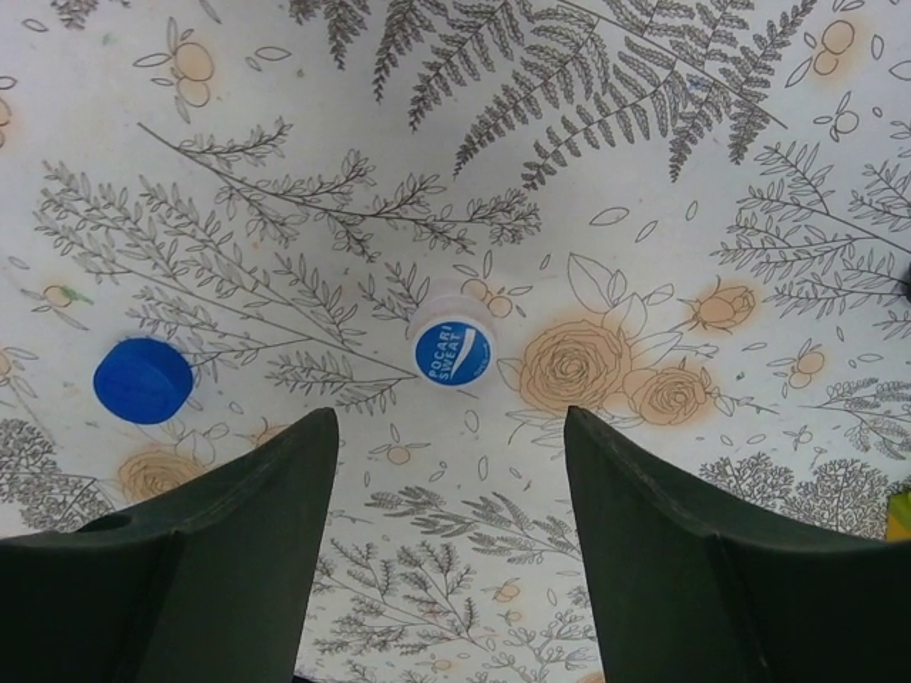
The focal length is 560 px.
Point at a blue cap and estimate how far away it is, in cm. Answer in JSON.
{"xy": [144, 380], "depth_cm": 18.9}
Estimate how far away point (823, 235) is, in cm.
18.1
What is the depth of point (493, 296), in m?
0.19
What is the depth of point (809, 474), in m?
0.23
